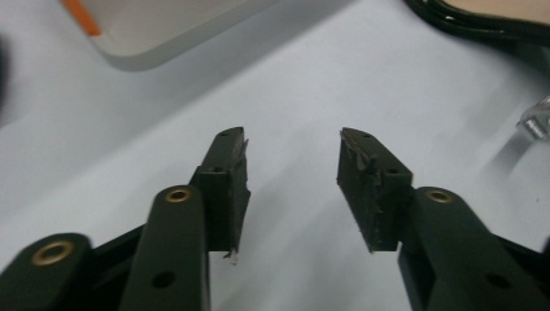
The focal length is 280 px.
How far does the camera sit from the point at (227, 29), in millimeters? 187 mm.
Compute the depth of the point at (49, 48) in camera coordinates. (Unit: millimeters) About 174 mm.
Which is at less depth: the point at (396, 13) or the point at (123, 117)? The point at (123, 117) is closer to the camera.
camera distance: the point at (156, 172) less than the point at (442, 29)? yes
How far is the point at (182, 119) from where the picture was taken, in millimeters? About 153 mm.
